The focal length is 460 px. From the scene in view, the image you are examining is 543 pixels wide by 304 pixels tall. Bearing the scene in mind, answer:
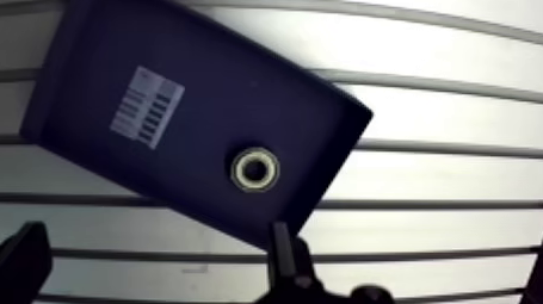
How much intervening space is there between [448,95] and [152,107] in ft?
0.72

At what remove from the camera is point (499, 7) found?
31.4 centimetres

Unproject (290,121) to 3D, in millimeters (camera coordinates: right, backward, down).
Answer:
(13, -323, -22)

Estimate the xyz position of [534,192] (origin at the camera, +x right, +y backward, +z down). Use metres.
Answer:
(0.244, -0.372, 0.033)

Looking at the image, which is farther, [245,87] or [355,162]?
[355,162]

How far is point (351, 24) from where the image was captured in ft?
1.01

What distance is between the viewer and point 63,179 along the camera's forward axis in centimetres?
32.5

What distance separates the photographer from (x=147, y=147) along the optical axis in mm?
317

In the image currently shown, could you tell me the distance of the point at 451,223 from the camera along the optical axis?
14.72 inches

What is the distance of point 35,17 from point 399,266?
0.36 metres

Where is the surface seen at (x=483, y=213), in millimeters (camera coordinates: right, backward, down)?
(190, -375, 52)

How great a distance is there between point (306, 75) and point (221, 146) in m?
0.08

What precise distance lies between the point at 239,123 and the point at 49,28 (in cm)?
15.3

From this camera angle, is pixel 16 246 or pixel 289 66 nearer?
pixel 16 246

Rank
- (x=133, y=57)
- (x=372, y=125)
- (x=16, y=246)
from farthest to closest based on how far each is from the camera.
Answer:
(x=372, y=125) > (x=133, y=57) > (x=16, y=246)

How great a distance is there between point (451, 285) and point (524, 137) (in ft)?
0.50

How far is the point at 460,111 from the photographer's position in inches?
13.37

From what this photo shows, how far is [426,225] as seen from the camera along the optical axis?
37.2 centimetres

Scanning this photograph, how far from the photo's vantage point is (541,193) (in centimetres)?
37.4

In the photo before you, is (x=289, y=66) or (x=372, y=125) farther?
(x=372, y=125)

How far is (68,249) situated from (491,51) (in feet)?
1.25

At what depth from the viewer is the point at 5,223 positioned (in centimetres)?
33.1

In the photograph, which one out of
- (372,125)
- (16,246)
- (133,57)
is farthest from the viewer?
(372,125)
